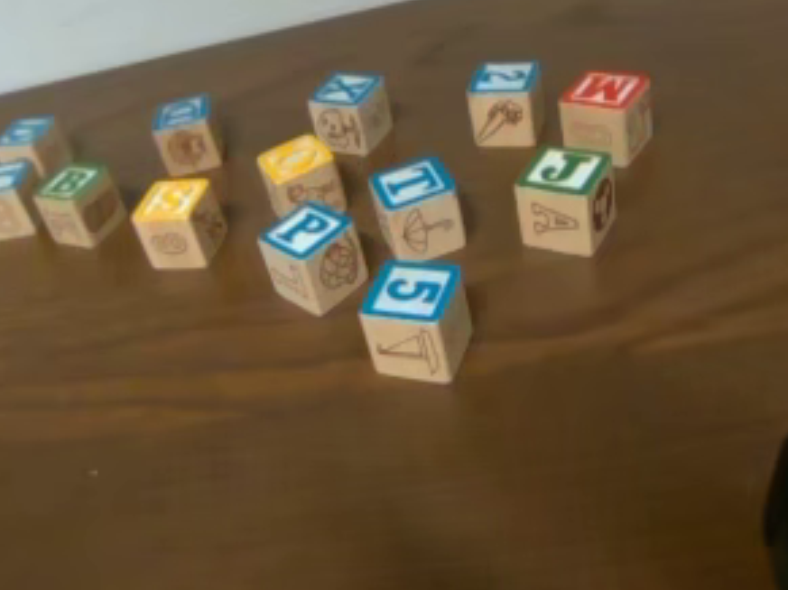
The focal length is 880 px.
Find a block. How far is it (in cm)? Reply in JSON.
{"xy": [310, 247], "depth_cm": 34.5}
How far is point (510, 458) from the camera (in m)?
0.279
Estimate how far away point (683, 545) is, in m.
0.242
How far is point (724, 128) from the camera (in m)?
0.393
